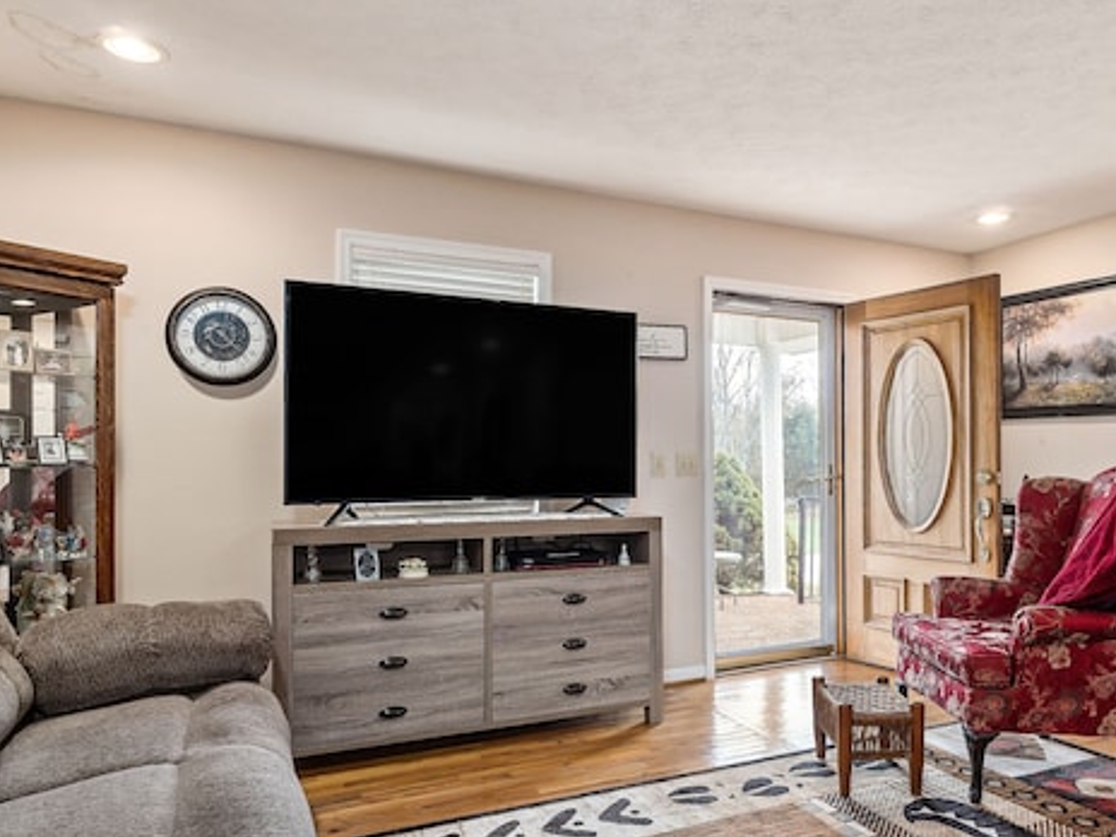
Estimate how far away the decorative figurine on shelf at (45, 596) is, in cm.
264.5
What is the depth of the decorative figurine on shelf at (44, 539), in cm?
269.7
